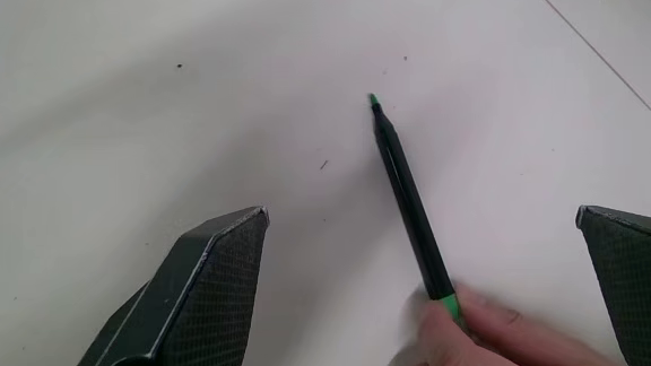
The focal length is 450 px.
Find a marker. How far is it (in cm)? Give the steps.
Pixel: (404, 201)
Endpoints: (369, 95), (447, 310)
Span in the image = √((447 − 369)² + (310 − 95)²) = 229 px
True span ≈ 10.2 cm
Distance = focal length × true span ÷ span in the image = 450 × 10.2 ÷ 229 = 20.0 cm
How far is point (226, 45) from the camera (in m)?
0.191
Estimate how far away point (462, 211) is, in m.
0.210
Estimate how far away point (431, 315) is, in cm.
18.2
